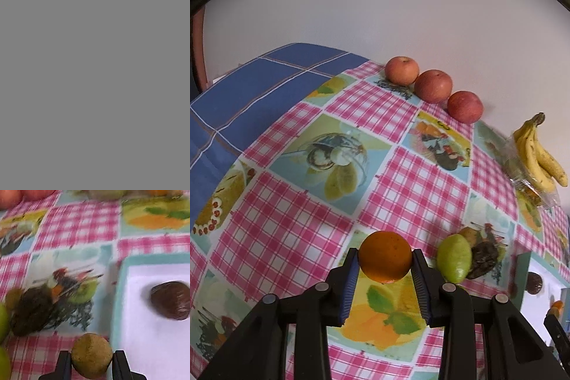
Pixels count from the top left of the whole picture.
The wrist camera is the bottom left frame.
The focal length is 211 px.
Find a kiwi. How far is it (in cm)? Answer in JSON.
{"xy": [92, 355], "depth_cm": 10.6}
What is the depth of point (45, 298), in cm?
20.3
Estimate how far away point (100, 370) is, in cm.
10.7
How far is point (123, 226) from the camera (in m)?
0.25
